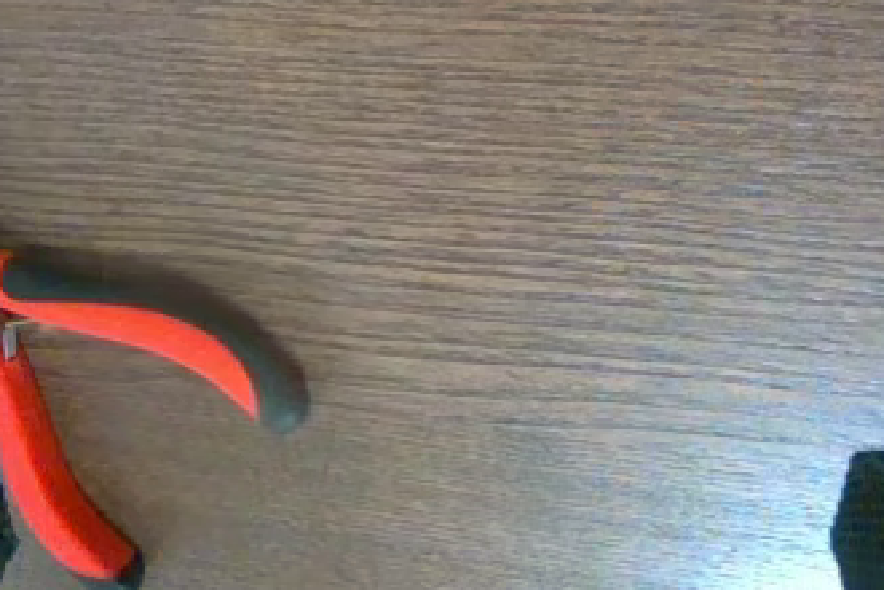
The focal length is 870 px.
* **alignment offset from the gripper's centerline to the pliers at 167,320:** 56 millimetres left / 42 millimetres down
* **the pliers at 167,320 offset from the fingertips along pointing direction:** 94 millimetres
